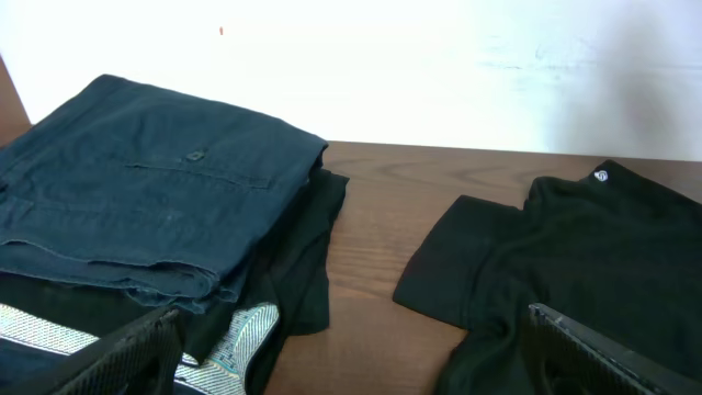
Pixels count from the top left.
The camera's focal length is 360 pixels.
Which vertical edge of the frame is the closest one to the dark-blue garment located at <155, 176>, left or right?
left
Which side edge, left or right, could the dark fabric located at <593, 254> reach only after the longer sideways trip?
left
